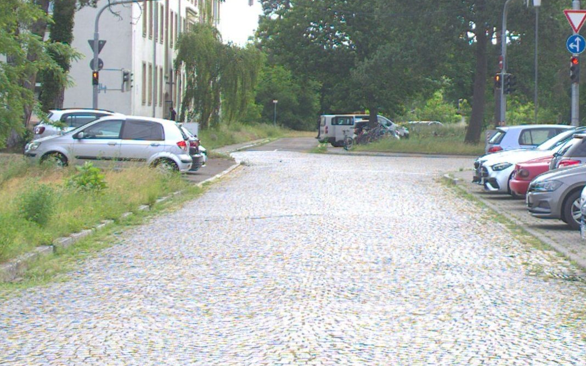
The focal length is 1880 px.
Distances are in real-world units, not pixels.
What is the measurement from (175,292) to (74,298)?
34.5 inches

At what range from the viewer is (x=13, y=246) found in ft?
63.6

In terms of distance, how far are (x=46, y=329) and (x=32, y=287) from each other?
4115 millimetres

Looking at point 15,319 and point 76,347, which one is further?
point 15,319

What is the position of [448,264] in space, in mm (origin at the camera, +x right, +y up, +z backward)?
(1680, -881, -20329)

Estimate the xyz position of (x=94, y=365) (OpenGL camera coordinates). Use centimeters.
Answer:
(-124, -113, -1181)

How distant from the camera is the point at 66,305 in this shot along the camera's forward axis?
15.9m

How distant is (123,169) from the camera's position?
35059mm

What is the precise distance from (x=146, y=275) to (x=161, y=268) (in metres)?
0.66

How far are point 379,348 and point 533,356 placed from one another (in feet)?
3.33

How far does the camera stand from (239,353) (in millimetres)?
12219

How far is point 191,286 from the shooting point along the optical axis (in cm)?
1723

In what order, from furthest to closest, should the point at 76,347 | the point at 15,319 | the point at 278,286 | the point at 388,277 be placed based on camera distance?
the point at 388,277 > the point at 278,286 > the point at 15,319 > the point at 76,347

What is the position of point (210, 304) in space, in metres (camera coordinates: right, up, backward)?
(-0.69, -1.01, -15.77)

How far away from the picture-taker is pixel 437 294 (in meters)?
17.0

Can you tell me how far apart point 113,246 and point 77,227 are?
57 centimetres

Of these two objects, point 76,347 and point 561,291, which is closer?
point 76,347

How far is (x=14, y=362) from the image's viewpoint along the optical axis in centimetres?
1194

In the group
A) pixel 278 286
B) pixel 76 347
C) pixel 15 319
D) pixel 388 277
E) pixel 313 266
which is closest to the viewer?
pixel 76 347

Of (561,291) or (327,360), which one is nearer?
(327,360)

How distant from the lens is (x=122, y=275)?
746 inches

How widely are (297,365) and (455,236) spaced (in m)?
13.6

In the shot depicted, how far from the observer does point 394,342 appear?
13.0 meters
